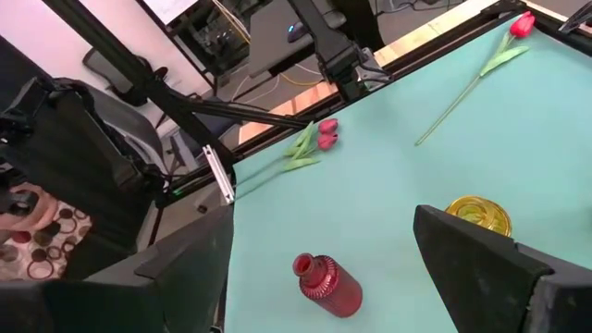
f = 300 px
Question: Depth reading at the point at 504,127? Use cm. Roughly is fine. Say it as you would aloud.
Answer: forty-eight centimetres

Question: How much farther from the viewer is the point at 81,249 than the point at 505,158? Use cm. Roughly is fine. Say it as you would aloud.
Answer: one hundred sixty-two centimetres

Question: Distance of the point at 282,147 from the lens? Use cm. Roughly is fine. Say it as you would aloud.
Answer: seventy-four centimetres

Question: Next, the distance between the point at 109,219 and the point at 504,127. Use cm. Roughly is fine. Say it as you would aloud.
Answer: two hundred sixty-four centimetres

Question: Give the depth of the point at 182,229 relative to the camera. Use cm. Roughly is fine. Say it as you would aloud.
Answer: eight centimetres

